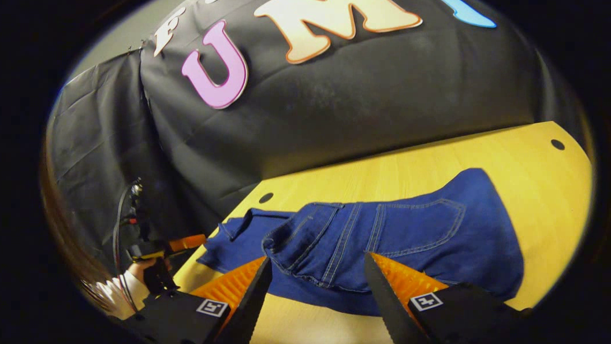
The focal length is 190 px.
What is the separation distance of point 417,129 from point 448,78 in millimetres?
175

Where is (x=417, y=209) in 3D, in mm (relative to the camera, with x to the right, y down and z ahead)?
(158, 59, 225)

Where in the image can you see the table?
(535, 169)

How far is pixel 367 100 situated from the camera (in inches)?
15.26

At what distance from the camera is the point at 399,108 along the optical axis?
0.371 meters

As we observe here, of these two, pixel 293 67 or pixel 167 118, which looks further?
pixel 167 118

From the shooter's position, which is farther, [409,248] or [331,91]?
[331,91]

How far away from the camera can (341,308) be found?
0.533ft

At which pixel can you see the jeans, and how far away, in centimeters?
(408, 240), 18.2 centimeters

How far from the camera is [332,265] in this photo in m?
0.202

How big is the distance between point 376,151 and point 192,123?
67.2cm

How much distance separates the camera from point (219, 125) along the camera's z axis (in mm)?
576

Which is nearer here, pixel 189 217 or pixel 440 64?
pixel 440 64

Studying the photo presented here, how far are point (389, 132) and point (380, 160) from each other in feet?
0.286

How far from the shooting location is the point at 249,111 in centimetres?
50.8

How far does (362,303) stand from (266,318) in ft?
0.475

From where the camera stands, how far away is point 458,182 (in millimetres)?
211

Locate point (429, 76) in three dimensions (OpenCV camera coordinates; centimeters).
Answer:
(27.2, -24.9, 29.5)

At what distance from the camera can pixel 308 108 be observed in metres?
0.449
